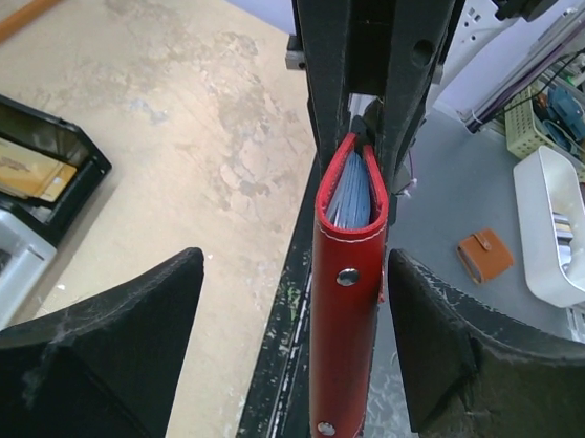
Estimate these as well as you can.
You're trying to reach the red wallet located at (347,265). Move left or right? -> Right.
